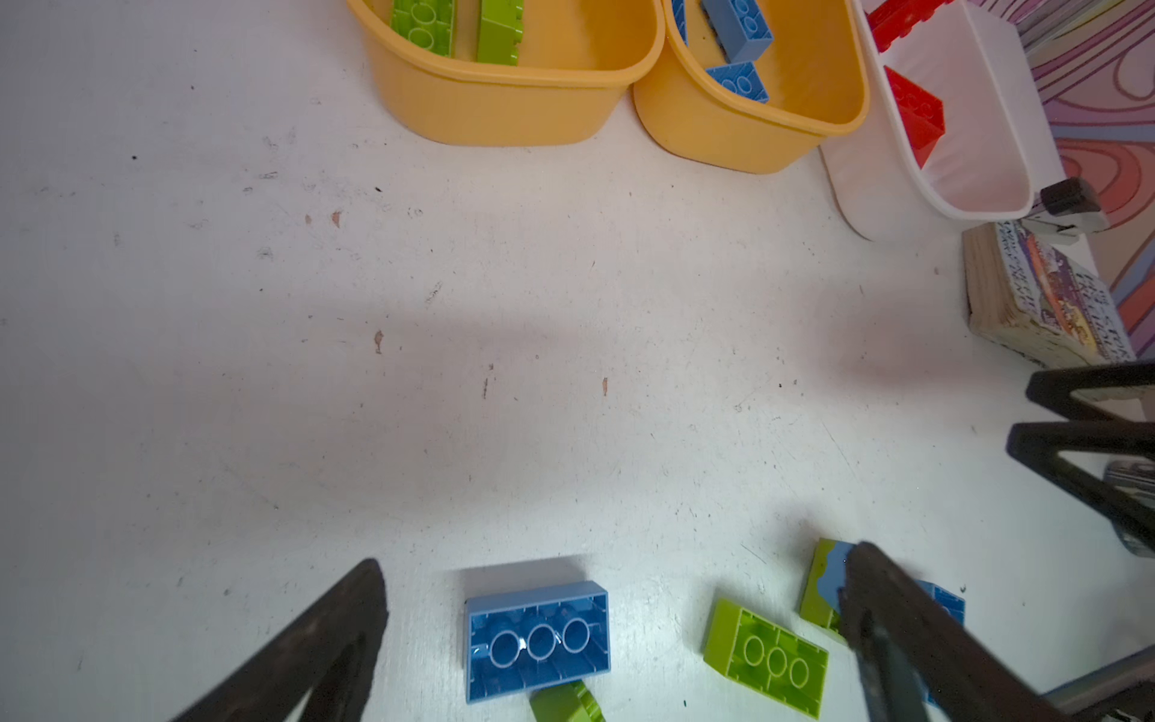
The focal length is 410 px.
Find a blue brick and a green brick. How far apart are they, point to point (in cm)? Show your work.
Blue brick: at (535, 635), depth ≈ 18.1 cm
Green brick: at (755, 653), depth ≈ 21.4 cm
Difference in the image plane ≈ 11.6 cm
Depth difference = 21.4 - 18.1 = 3.3 cm
Straight-line distance = √(difference in the image plane² + depth difference²) = √(11.6² + 3.3²) = 12.1 cm
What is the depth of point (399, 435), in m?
0.196
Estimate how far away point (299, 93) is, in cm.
21.2
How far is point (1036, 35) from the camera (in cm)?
58.9
